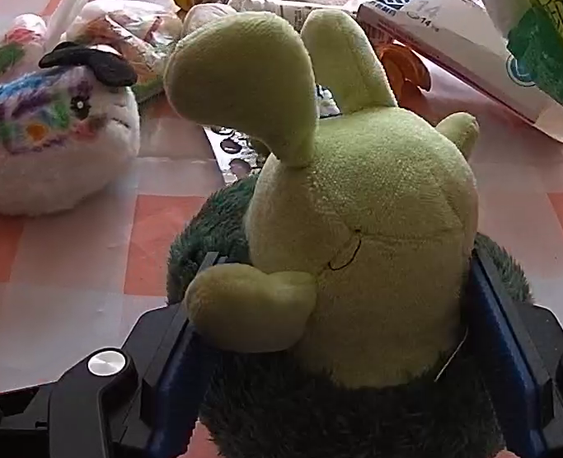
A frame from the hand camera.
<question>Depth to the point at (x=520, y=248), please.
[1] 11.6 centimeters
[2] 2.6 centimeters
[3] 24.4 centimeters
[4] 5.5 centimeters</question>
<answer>3</answer>
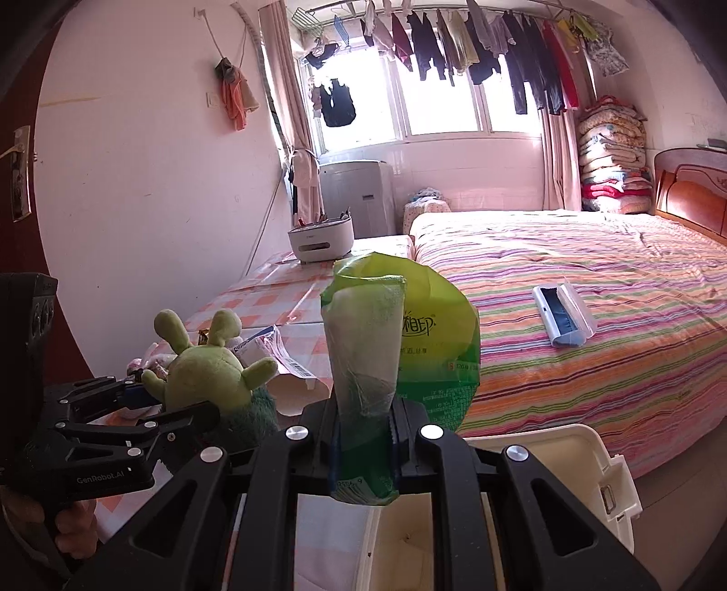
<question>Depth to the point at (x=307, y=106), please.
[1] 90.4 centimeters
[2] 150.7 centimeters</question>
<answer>2</answer>
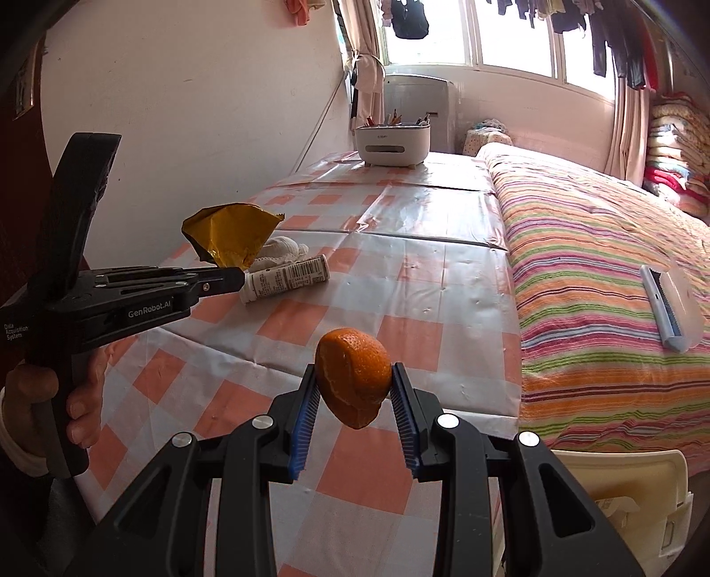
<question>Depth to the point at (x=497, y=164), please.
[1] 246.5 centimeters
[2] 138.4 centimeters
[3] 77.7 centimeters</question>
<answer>3</answer>
